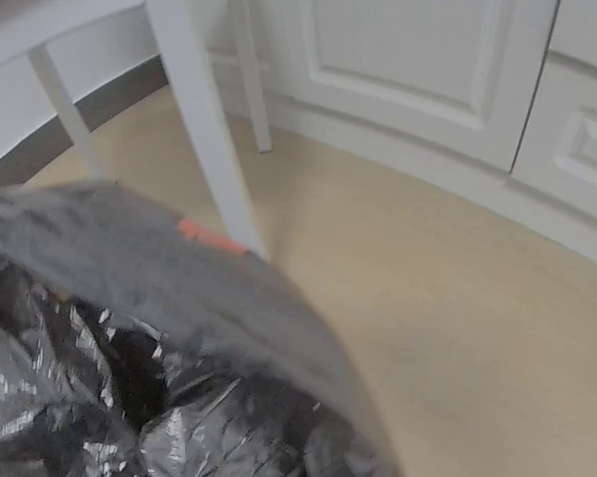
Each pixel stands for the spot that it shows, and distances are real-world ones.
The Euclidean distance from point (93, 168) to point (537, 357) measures 82.0cm.
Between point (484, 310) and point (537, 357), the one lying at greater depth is point (484, 310).
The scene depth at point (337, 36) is 52.8cm.
